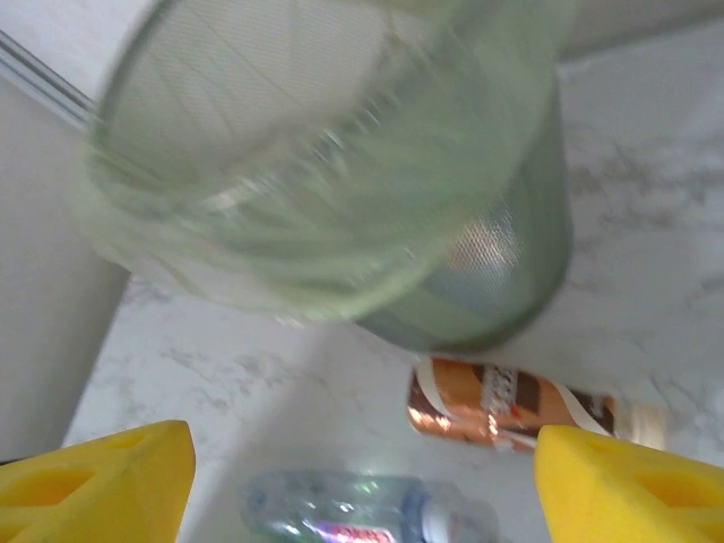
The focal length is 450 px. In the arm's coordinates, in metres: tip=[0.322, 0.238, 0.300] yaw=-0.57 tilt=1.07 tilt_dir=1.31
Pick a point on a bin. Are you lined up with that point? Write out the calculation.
Bin: at (341, 170)
Going straight down, the gripper lands at: (567, 522)
Gap right in the picture ~ -0.012 m
Gap up in the picture ~ 0.092 m
Picture right, in the arm's axes = (cos(yaw), sin(yaw)) = (cos(-0.57), sin(-0.57)) = (0.842, -0.540)
Picture up, in the arm's axes = (-sin(yaw), cos(yaw)) = (0.540, 0.842)
Move = gap right * picture right + gap up * picture up = -0.012 * (0.842, -0.540) + 0.092 * (0.540, 0.842) = (0.040, 0.084) m
Target = tip + move = (0.322, 0.238) + (0.040, 0.084) = (0.362, 0.322) m
Length of the move = sqrt(0.040**2 + 0.084**2) = 0.093 m
Lined up (within 0.02 m)? 0.093 >= 0.02, so no
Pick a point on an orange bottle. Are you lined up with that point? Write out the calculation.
Orange bottle: at (509, 411)
Going straight down, the gripper lands at: (567, 522)
Gap right in the picture ~ -0.014 m
Gap up in the picture ~ 0.062 m
Picture right, in the arm's axes = (cos(yaw), sin(yaw)) = (cos(-0.57), sin(-0.57)) = (0.842, -0.540)
Picture up, in the arm's axes = (-sin(yaw), cos(yaw)) = (0.540, 0.842)
Move = gap right * picture right + gap up * picture up = -0.014 * (0.842, -0.540) + 0.062 * (0.540, 0.842) = (0.022, 0.060) m
Target = tip + move = (0.322, 0.238) + (0.022, 0.060) = (0.344, 0.298) m
Length of the move = sqrt(0.022**2 + 0.060**2) = 0.064 m
Lined up (within 0.02 m)? 0.064 >= 0.02, so no
